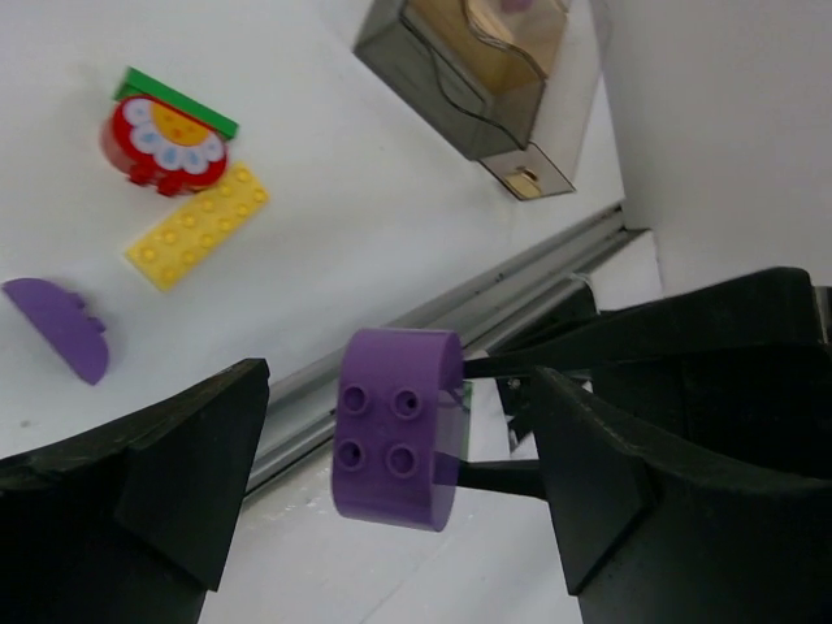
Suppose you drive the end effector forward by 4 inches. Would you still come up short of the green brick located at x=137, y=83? yes
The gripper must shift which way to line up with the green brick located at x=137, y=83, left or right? left
